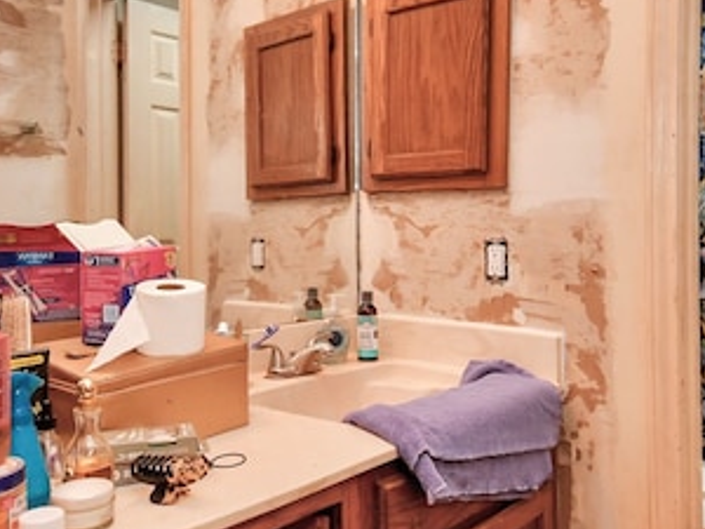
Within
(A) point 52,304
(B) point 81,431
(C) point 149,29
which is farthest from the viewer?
(C) point 149,29

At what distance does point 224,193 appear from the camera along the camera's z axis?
159 cm

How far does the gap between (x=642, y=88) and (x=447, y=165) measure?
461 mm

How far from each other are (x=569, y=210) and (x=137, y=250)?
34.4 inches

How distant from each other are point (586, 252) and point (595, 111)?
292 mm

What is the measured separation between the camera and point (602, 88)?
140 centimetres

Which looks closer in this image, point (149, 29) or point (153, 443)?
point (153, 443)

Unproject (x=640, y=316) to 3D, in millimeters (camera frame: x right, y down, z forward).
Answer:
(564, 98, 1363)

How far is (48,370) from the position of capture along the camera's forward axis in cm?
98

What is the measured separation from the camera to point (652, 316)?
4.41ft

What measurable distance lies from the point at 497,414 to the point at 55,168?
35.6 inches

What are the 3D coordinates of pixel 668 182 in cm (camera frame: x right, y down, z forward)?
(61, -16, 133)

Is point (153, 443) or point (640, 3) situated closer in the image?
point (153, 443)

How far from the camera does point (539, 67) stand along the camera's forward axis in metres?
1.49

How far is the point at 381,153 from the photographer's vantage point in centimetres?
176

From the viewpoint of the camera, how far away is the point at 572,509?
149 cm

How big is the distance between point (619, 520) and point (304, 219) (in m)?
0.96

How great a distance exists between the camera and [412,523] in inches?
44.1

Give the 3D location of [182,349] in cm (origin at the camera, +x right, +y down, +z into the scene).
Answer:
(-27, 13, 110)

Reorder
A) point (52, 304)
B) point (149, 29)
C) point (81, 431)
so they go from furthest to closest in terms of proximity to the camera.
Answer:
point (149, 29), point (52, 304), point (81, 431)

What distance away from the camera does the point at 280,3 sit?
1.68m

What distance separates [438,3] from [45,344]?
1.14 metres
